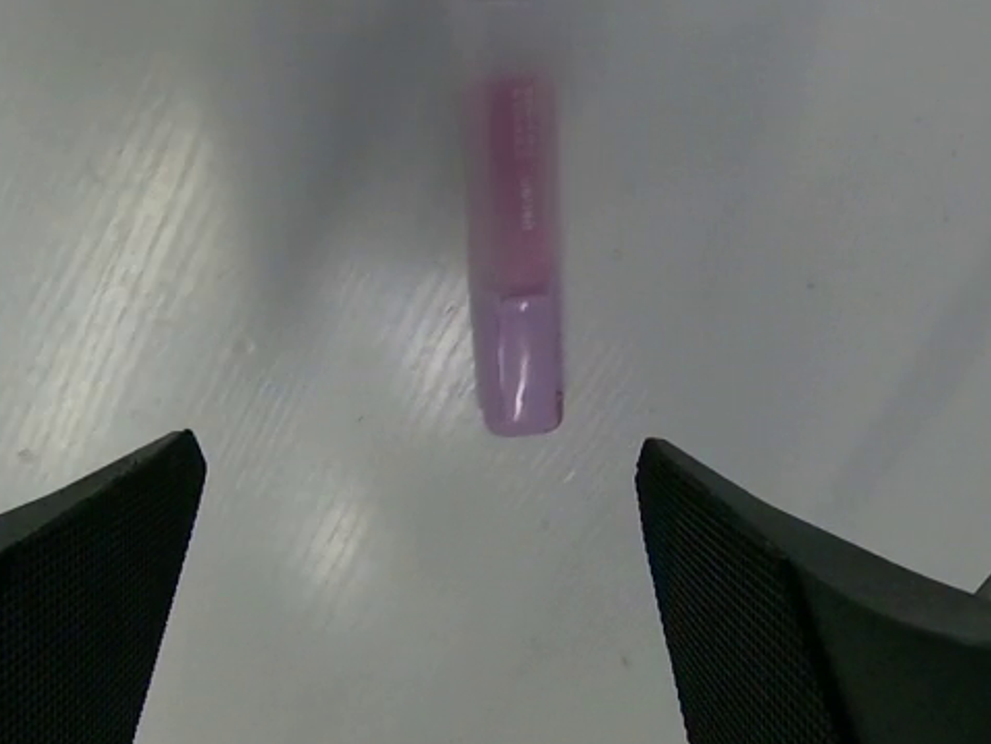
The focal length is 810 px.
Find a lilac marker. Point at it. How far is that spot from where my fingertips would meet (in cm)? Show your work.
Where the fingertips would meet: pixel (414, 450), depth ≈ 14.9 cm
Lilac marker: pixel (513, 90), depth ≈ 20.7 cm
Forward = object depth - fingertip depth = 20.7 - 14.9 = 5.8 cm
Right of the fingertips ≈ 2.3 cm
Down from the fingertips ≈ -8.5 cm
Total distance = √(forward² + right² + down²) = √(5.8² + 2.3² + (-8.5)²) = 10.5 cm
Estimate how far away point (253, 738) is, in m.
0.280
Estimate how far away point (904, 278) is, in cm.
24.2
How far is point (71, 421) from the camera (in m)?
0.228
